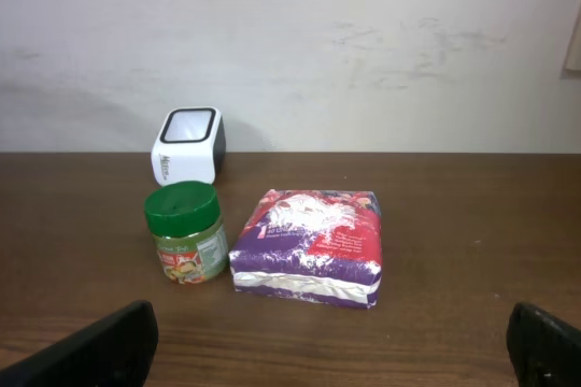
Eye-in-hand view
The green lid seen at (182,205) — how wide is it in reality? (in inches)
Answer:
2.4 inches
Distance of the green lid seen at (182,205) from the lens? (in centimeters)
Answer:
31.1 centimeters
